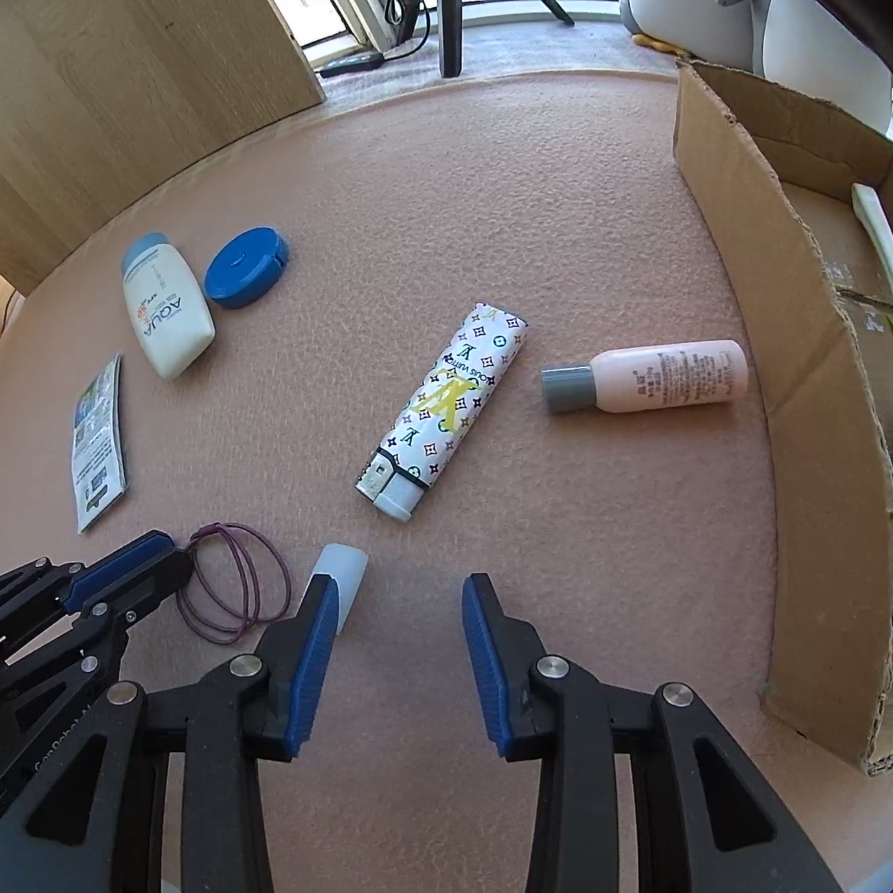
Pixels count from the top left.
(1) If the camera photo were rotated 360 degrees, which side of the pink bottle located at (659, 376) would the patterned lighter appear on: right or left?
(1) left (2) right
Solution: 1
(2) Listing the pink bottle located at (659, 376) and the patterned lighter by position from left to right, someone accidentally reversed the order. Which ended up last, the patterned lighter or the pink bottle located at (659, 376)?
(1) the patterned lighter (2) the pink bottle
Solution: 1
